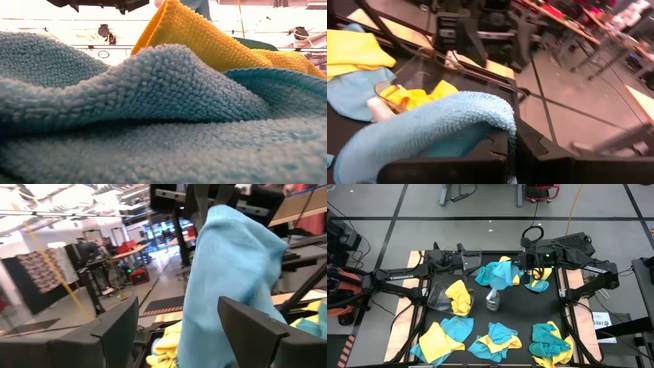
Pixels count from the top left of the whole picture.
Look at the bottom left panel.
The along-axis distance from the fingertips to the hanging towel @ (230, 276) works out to 27mm.
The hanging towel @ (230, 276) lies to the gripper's right.
